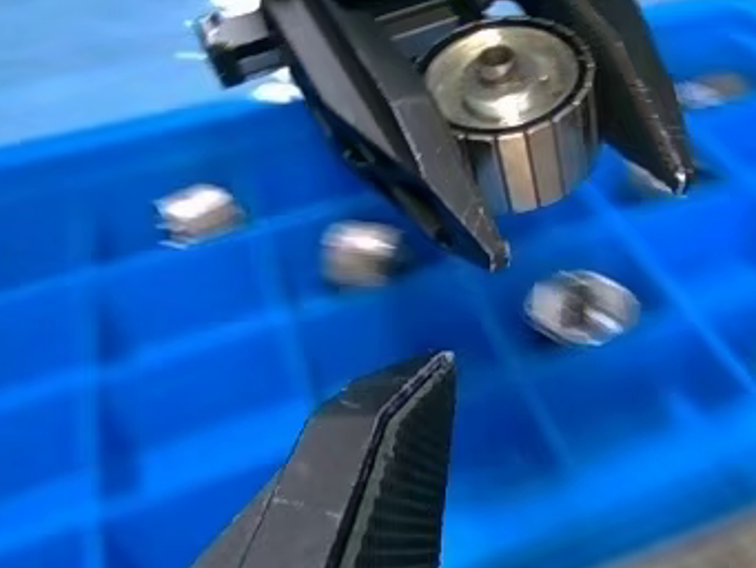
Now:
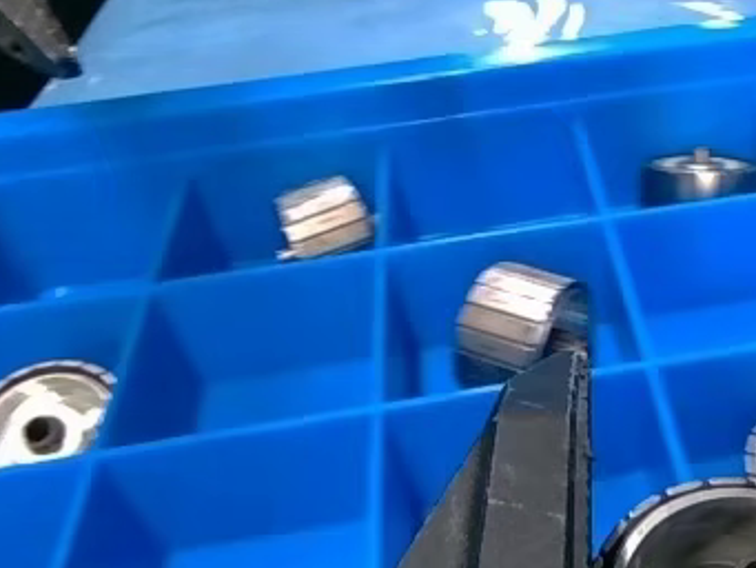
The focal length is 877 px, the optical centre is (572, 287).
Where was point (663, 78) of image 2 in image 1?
hidden
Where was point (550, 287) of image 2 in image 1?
[380, 233]
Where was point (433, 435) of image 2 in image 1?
[317, 335]
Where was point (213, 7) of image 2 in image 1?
[15, 68]
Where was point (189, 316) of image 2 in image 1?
[110, 292]
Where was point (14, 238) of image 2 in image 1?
out of view
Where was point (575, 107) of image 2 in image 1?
hidden
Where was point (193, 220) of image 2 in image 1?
[88, 229]
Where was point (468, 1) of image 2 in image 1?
hidden
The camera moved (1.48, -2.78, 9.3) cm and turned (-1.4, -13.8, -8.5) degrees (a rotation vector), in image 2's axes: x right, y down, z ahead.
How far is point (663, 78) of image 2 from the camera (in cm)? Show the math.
Match in image 1: hidden, so can't triangulate
Depth ≈ 23.0 cm
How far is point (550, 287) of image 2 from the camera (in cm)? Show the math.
Match in image 1: (380, 233)
Lens distortion: small
With the camera's turn undone = (380, 233) rotated by (1.4, 13.8, 8.5) degrees = (605, 201)
Parallax in y = 201 - 287 = -86 px
Pixels from centre = 201 - 287 = -86 px
Depth = (focal length * move down - pixels from centre * move ahead) / parallax = (877 * (-2.78) - (-86) * 9.3) / (-86) = (-2438.06 - (-799.8)) / (-86) = -1638.26 / (-86) = 19.0 cm
